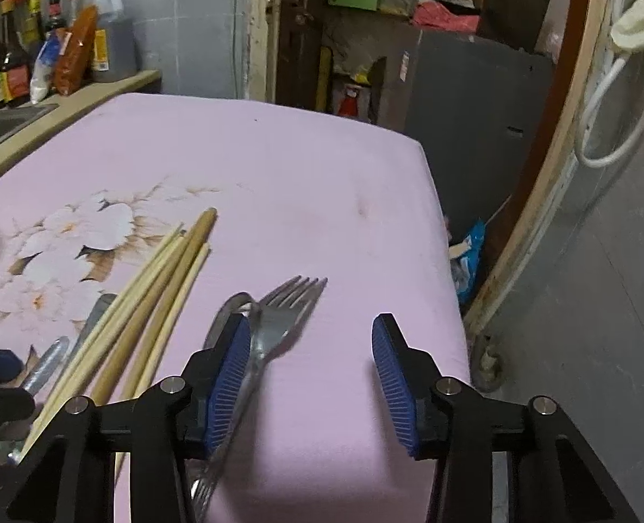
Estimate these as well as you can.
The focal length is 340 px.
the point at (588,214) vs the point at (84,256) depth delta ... 42.8 cm.
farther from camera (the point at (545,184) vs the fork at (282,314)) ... The point at (545,184).
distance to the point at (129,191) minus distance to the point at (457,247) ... -88.6 cm.
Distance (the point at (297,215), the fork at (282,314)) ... 9.7 cm.
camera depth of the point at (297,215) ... 24.8 cm.
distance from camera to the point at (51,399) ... 12.1 cm.
